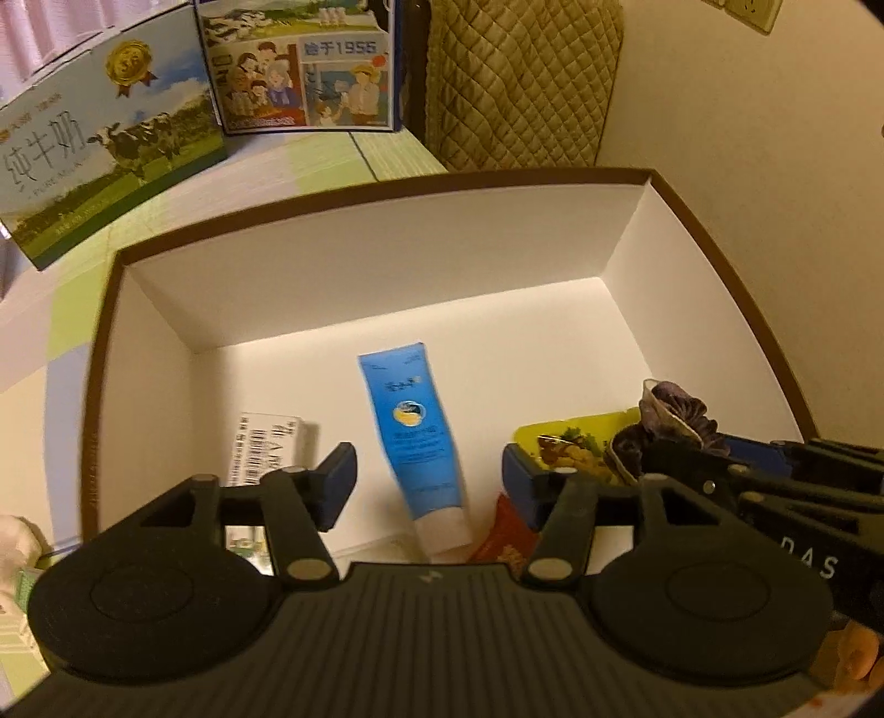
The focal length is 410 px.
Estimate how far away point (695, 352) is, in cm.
23.4
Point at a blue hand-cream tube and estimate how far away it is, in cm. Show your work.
Location: (415, 437)
Edge pixels: (388, 458), (451, 439)
Apparent size = √((451 − 388)² + (458 − 439)²) = 66 px
True size ≈ 3.9 cm
Depth = focal length × true size / apparent size = 410 × 3.9 / 66 = 24.2 cm
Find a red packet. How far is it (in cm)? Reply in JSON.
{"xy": [511, 542], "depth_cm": 20.8}
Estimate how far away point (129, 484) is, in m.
0.148
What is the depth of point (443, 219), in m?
0.230
